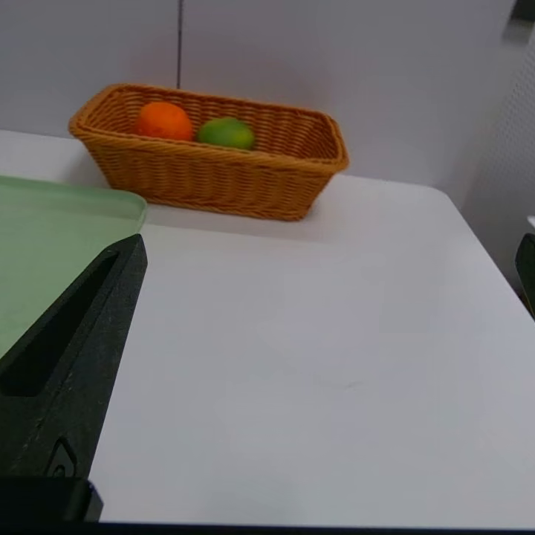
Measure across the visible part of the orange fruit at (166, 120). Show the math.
Real size ≈ 6.0 cm
Edge pixels: (138, 117), (191, 123)
Size in the image = √((191 - 138)² + (123 - 117)²) = 53 px
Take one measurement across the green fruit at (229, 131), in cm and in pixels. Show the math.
Real size ≈ 6.3 cm
Edge pixels: (200, 127), (253, 135)
Size in the image = √((253 - 200)² + (135 - 127)²) = 54 px
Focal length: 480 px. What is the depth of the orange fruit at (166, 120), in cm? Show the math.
Depth = focal length · real size / size in the image = 480 · 6.0 / 53 = 54.3 cm
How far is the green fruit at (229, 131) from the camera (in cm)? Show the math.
Depth = focal length · real size / size in the image = 480 · 6.3 / 54 = 56.0 cm
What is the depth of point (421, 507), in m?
0.293
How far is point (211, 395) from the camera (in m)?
0.338
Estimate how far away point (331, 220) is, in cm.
57.7
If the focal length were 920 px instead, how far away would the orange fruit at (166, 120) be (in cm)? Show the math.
Depth = focal length · real size / size in the image = 920 · 6.0 / 53 = 104.2 cm
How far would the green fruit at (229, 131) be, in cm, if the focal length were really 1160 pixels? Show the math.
Depth = focal length · real size / size in the image = 1160 · 6.3 / 54 = 135.3 cm
